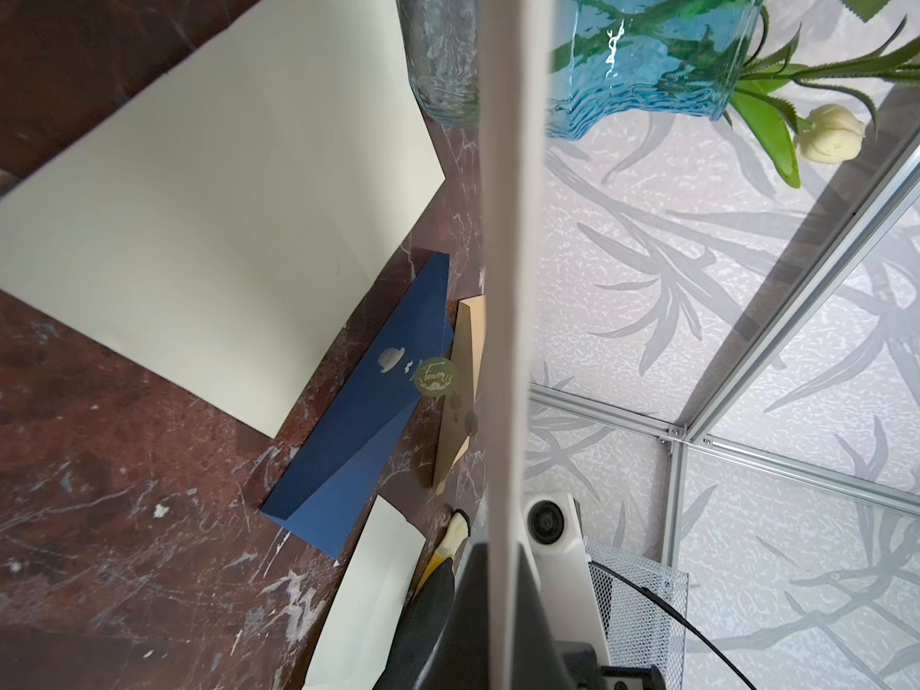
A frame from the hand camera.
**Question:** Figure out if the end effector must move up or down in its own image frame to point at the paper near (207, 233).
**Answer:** Up

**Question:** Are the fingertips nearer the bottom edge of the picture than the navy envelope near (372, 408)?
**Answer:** Yes

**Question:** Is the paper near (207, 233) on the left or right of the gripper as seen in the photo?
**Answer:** Left

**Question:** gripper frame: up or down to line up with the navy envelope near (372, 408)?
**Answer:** Down

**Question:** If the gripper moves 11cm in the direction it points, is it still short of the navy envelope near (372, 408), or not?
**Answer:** Yes

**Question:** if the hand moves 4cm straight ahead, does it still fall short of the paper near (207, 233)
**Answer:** Yes

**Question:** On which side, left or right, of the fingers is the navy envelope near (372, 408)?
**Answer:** Left

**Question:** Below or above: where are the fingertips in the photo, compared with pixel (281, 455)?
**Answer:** Below

